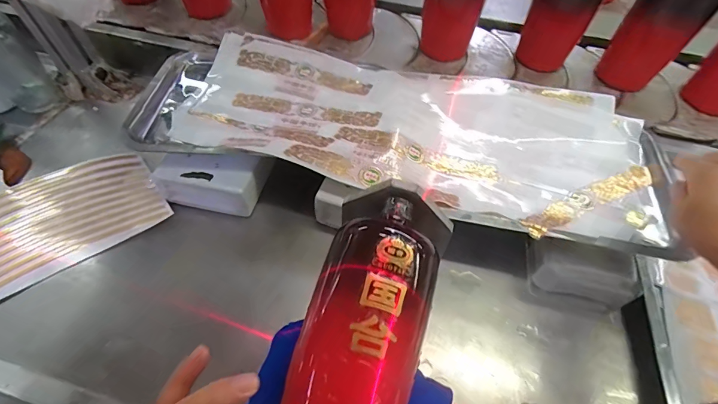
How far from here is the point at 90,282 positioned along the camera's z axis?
1.242 ft

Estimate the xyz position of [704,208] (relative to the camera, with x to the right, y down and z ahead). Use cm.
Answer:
(24.8, 0.5, 26.4)

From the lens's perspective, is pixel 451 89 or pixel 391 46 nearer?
pixel 451 89

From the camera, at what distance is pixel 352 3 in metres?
0.547

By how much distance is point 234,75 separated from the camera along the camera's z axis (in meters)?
0.487

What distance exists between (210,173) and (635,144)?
0.492m

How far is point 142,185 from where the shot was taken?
44.5 centimetres

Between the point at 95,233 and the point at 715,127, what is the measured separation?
2.602 ft

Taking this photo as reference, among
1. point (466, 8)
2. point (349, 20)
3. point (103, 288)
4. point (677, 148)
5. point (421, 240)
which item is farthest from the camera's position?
point (349, 20)

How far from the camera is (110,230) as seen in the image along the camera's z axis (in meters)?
0.405

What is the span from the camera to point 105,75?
525mm

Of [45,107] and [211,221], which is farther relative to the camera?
[45,107]

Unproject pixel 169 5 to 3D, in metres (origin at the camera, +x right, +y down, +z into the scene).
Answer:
(-0.320, -0.334, 0.624)

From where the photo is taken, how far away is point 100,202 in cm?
42.9

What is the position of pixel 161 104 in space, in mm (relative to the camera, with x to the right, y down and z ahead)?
(-239, -119, 448)

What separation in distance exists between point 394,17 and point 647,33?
0.357 metres

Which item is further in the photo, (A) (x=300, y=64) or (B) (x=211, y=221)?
(A) (x=300, y=64)

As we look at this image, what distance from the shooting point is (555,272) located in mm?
355

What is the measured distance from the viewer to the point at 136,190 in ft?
1.439

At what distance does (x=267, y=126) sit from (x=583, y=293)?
0.377 meters

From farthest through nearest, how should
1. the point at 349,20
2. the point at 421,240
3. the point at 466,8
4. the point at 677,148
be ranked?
1. the point at 349,20
2. the point at 466,8
3. the point at 677,148
4. the point at 421,240

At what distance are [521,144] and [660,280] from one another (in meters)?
0.203

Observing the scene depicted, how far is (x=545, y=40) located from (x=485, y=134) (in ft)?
0.678
